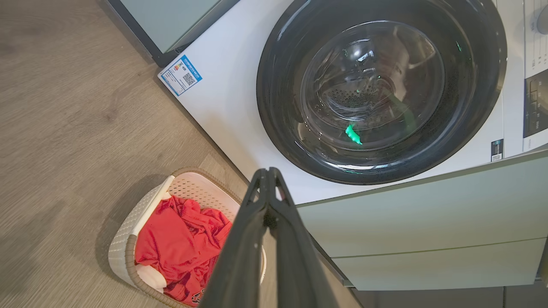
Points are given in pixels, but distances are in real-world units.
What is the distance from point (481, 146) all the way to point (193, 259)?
706 mm

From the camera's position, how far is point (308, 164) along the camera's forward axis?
1.879 feet

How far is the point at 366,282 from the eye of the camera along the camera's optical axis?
110.5cm

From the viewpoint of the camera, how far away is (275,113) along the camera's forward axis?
1.660 feet

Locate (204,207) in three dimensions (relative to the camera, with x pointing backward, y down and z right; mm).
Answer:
(-529, 151, -173)

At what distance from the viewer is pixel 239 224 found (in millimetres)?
77

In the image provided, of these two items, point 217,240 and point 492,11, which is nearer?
point 492,11

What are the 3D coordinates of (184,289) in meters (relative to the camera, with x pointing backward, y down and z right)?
(-0.407, 0.283, -0.175)

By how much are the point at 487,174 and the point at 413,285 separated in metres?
0.808

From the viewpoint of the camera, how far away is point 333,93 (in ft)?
1.623

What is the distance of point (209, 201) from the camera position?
512 mm

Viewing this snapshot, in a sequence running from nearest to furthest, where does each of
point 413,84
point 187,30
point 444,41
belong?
point 444,41 < point 413,84 < point 187,30

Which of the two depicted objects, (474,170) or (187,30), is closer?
(187,30)

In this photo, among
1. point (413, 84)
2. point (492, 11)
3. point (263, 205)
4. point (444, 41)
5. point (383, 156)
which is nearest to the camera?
point (263, 205)

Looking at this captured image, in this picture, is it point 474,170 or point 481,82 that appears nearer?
point 481,82

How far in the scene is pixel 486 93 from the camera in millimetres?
375

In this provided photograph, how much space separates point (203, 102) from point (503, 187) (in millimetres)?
855

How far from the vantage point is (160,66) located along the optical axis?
0.567 meters

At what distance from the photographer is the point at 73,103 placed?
411 millimetres

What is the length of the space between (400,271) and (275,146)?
91.3cm

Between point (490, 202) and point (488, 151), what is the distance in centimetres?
22.3

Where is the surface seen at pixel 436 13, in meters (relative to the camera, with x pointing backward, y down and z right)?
(-0.325, -0.217, 0.263)

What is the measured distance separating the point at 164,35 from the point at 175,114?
0.678ft
